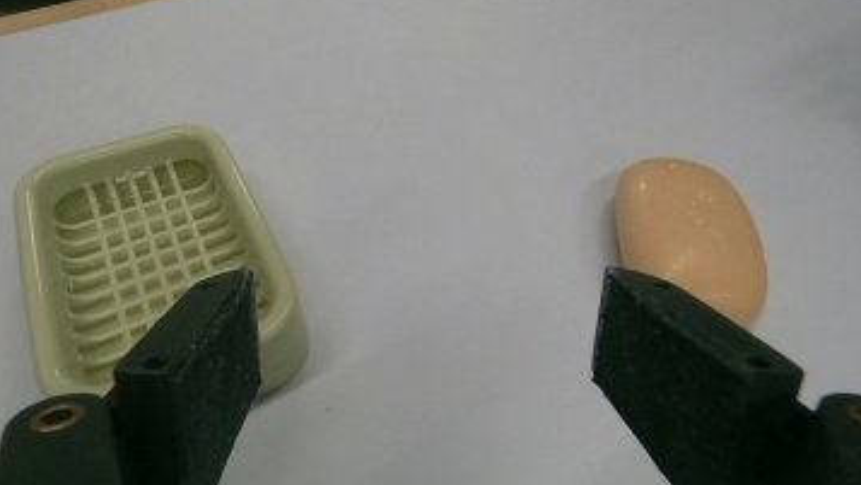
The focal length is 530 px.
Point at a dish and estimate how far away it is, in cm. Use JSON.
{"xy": [153, 261], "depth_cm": 20.7}
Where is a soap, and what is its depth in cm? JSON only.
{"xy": [693, 232], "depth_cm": 21.2}
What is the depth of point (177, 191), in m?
0.230
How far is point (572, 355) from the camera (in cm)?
20.4
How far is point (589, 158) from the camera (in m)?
0.275
